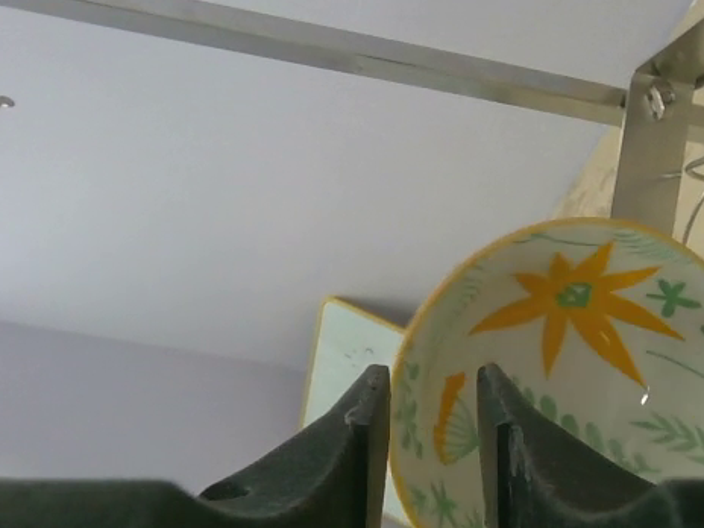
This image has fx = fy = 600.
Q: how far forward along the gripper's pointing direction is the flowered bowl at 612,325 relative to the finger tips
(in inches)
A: 1.0 in
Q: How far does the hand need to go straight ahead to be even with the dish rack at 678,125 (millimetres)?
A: 141 mm
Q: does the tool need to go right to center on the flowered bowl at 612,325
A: yes
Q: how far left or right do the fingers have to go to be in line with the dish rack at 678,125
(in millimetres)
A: right: 105 mm
